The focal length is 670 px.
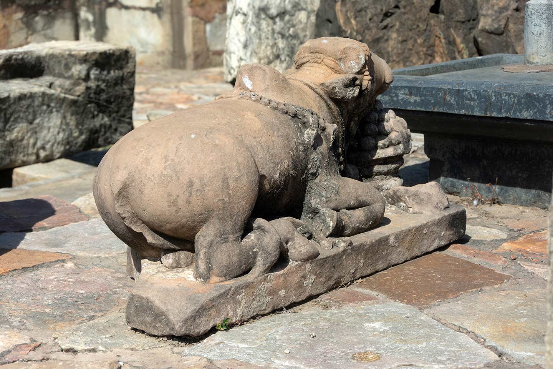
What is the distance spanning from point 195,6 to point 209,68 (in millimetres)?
1136

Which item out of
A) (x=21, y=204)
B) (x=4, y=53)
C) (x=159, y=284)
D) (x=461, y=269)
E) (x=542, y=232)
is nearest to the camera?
(x=159, y=284)

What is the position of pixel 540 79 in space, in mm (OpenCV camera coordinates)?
(1761, -702, 4473)

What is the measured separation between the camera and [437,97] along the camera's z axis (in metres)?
4.20

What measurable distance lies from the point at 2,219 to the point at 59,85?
2.03 metres

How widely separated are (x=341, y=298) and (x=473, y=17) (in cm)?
497

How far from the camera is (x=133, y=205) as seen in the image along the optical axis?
2670 millimetres

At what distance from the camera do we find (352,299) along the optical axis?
3.00m

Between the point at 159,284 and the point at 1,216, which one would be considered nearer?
the point at 159,284

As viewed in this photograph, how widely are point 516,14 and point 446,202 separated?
380 cm

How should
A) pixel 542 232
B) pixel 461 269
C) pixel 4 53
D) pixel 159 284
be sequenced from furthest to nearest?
pixel 4 53 > pixel 542 232 > pixel 461 269 > pixel 159 284

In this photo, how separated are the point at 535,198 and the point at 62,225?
3073 mm

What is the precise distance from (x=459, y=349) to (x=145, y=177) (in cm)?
136

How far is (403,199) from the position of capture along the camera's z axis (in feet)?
12.1

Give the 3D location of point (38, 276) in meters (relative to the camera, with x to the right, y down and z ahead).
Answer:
(-1.18, 0.45, 3.32)

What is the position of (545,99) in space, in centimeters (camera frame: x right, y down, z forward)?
(153, -48, 380)

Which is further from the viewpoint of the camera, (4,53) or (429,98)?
(4,53)

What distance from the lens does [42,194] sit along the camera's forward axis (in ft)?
17.1

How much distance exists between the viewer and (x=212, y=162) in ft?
8.70

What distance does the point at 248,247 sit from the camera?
8.98 feet

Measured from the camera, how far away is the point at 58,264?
11.5ft

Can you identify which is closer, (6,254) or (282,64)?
(6,254)

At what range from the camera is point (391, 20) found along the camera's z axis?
273 inches
